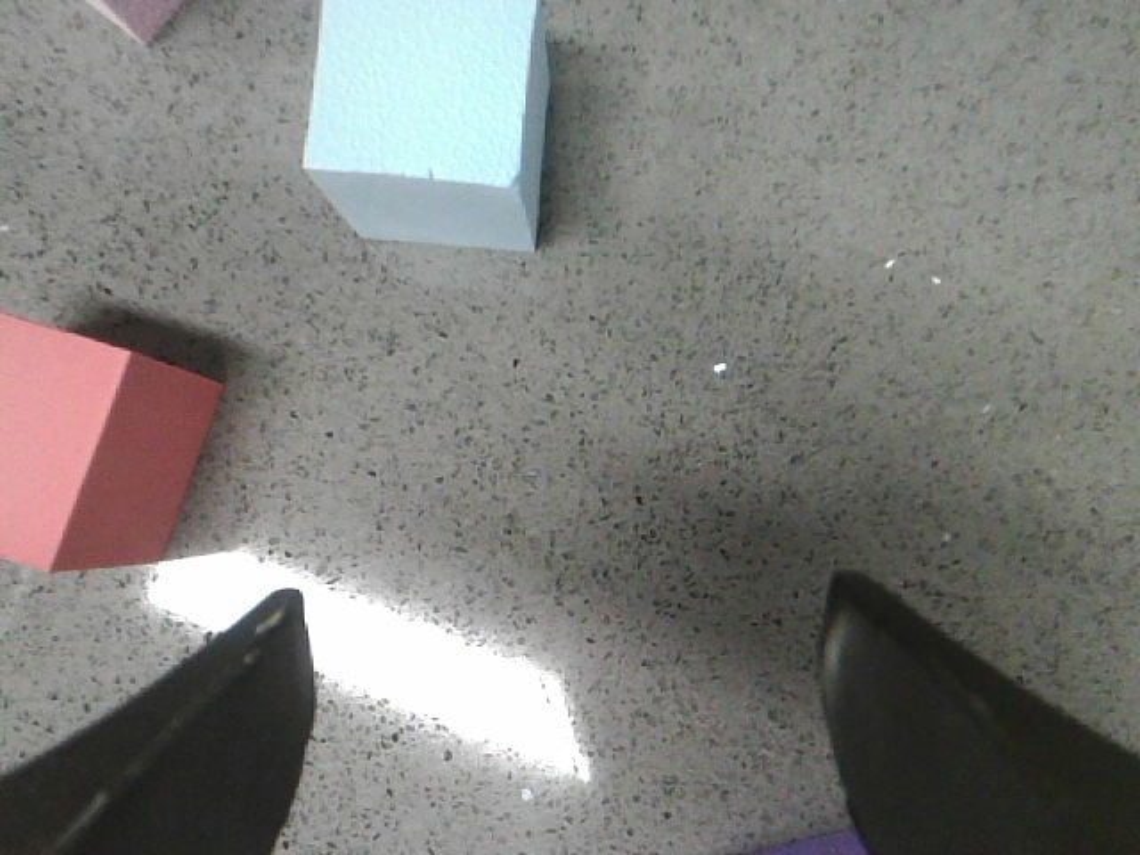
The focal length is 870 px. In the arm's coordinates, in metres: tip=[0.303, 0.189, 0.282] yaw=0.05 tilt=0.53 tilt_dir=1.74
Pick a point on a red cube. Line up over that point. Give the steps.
Red cube: pixel (104, 426)
Going straight down, the gripper lands at: (620, 590)
Offset right in the picture ≈ -0.134 m
Offset up in the picture ≈ 0.048 m
Picture right, in the arm's axes = (cos(yaw), sin(yaw)) = (cos(0.05), sin(0.05)) = (0.999, 0.050)
Picture up, in the arm's axes = (-sin(yaw), cos(yaw)) = (-0.050, 0.999)
Move = offset right × picture right + offset up × picture up = -0.134 × (0.999, 0.050) + 0.048 × (-0.050, 0.999) = (-0.136, 0.041) m
Target = tip + move = (0.303, 0.189) + (-0.136, 0.041) = (0.167, 0.230) m
Length of the move = √((-0.136)² + 0.041²) = 0.142 m
Lined up before moving (within 0.02 m)? 0.142 ≥ 0.02, so no
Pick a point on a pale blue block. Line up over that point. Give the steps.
Pale blue block: pixel (430, 88)
Going straight down, the gripper lands at: (620, 590)
Offset right in the picture ≈ -0.045 m
Offset up in the picture ≈ 0.135 m
Picture right, in the arm's axes = (cos(yaw), sin(yaw)) = (cos(0.05), sin(0.05)) = (0.999, 0.050)
Picture up, in the arm's axes = (-sin(yaw), cos(yaw)) = (-0.050, 0.999)
Move = offset right × picture right + offset up × picture up = -0.045 × (0.999, 0.050) + 0.135 × (-0.050, 0.999) = (-0.052, 0.133) m
Target = tip + move = (0.303, 0.189) + (-0.052, 0.133) = (0.251, 0.322) m
Length of the move = √((-0.052)² + 0.133²) = 0.143 m
Lined up before moving (within 0.02 m)? 0.143 ≥ 0.02, so no
